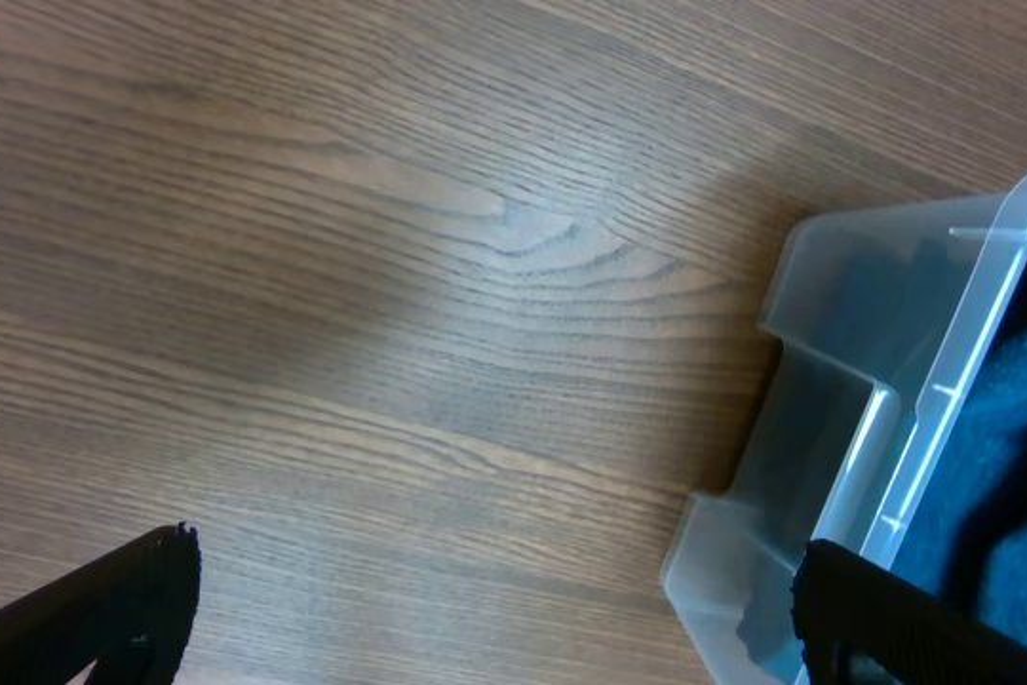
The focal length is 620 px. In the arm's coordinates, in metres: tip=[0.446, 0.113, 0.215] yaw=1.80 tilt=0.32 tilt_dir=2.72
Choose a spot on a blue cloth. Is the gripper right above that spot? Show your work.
Blue cloth: pixel (999, 550)
Going straight down, the gripper lands at: (403, 325)
Gap right in the picture ≈ 0.222 m
Gap up in the picture ≈ -0.071 m
Picture right, in the arm's axes = (cos(yaw), sin(yaw)) = (cos(1.80), sin(1.80)) = (-0.227, 0.974)
Picture up, in the arm's axes = (-sin(yaw), cos(yaw)) = (-0.974, -0.227)
Move = gap right × picture right + gap up × picture up = 0.222 × (-0.227, 0.974) + (-0.071) × (-0.974, -0.227) = (0.019, 0.232) m
Goal = tip + move = (0.446, 0.113) + (0.019, 0.232) = (0.465, 0.345) m
Length of the move = √(0.019² + 0.232²) = 0.233 m
Lined up (within 0.02 m)? 0.233 ≥ 0.02, so no
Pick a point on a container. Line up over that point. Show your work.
Container: pixel (898, 274)
Going straight down, the gripper lands at: (403, 325)
Gap right in the picture ≈ 0.198 m
Gap up in the picture ≈ 0.032 m
Picture right, in the arm's axes = (cos(yaw), sin(yaw)) = (cos(1.80), sin(1.80)) = (-0.227, 0.974)
Picture up, in the arm's axes = (-sin(yaw), cos(yaw)) = (-0.974, -0.227)
Move = gap right × picture right + gap up × picture up = 0.198 × (-0.227, 0.974) + 0.032 × (-0.974, -0.227) = (-0.076, 0.186) m
Goal = tip + move = (0.446, 0.113) + (-0.076, 0.186) = (0.370, 0.299) m
Length of the move = √((-0.076)² + 0.186²) = 0.201 m
Lined up to begin with (within 0.02 m)? 0.201 ≥ 0.02, so no
